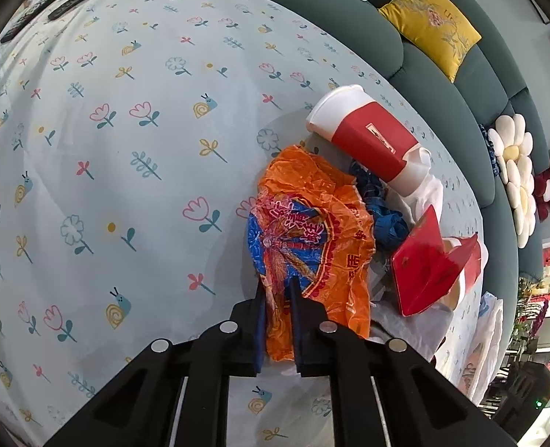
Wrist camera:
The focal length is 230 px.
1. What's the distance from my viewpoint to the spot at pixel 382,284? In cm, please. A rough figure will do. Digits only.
17
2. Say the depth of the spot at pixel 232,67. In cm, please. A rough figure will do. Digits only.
15
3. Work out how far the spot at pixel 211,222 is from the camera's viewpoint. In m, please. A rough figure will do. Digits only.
0.12
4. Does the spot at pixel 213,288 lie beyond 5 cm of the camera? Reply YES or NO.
YES
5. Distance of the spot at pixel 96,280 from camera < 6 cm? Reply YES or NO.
NO
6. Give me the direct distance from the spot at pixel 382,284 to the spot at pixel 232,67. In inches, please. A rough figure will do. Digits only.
8
